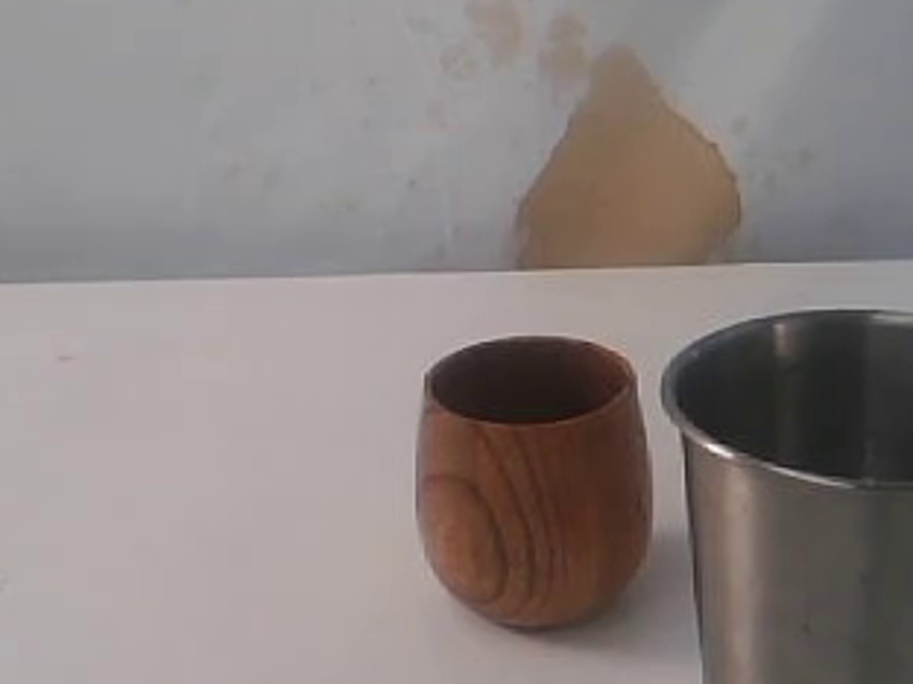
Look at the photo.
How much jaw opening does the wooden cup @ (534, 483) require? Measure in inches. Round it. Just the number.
3
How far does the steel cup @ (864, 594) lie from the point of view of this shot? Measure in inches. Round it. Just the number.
12
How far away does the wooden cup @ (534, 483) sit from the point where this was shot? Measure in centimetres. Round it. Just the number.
42
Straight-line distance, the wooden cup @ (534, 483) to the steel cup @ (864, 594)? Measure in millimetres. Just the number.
129
